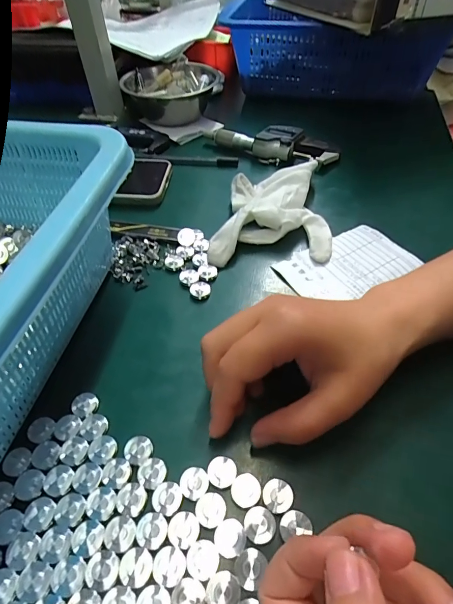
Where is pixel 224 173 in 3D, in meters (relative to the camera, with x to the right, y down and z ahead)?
(-0.002, -0.145, 0.409)

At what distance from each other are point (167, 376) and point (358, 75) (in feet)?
1.600

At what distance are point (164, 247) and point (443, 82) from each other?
122.2cm

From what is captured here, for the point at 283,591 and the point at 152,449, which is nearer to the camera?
the point at 283,591

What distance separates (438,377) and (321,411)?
0.091 meters

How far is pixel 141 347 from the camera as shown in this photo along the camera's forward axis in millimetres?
255

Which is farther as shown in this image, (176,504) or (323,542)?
(176,504)

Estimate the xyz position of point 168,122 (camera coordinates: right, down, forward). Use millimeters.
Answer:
(-76, -234, 473)

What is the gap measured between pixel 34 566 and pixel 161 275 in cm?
19.9

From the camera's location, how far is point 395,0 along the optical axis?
399 mm

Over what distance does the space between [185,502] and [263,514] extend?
4.0 centimetres

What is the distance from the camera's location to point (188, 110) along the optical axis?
46.9 cm

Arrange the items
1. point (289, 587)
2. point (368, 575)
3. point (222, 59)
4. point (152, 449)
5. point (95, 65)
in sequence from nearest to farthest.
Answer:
1. point (368, 575)
2. point (289, 587)
3. point (152, 449)
4. point (95, 65)
5. point (222, 59)

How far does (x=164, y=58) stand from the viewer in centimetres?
50.1

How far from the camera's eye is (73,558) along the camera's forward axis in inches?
6.73

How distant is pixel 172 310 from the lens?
27.7cm

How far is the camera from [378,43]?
44.8 cm

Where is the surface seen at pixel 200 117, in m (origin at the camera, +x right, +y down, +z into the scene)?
(-0.035, -0.254, 0.500)

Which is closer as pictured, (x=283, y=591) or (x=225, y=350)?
(x=283, y=591)

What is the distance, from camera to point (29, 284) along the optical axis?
22.3 cm

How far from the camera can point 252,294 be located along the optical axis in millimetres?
284

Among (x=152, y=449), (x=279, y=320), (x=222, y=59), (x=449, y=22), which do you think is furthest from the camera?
(x=222, y=59)

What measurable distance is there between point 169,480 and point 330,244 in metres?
0.219
